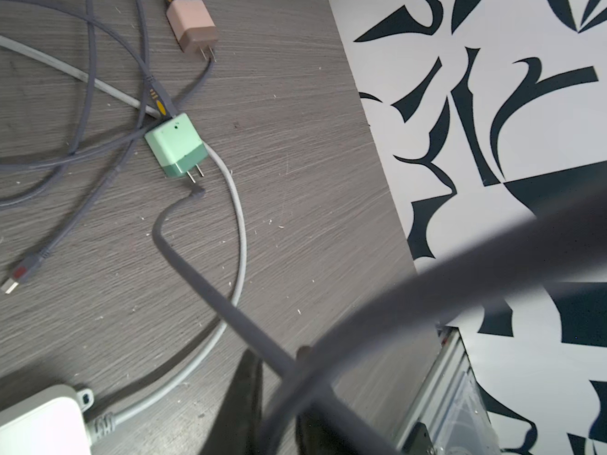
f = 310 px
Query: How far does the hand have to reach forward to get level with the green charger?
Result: 21.0 centimetres
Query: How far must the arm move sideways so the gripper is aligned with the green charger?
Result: left by 9.0 centimetres
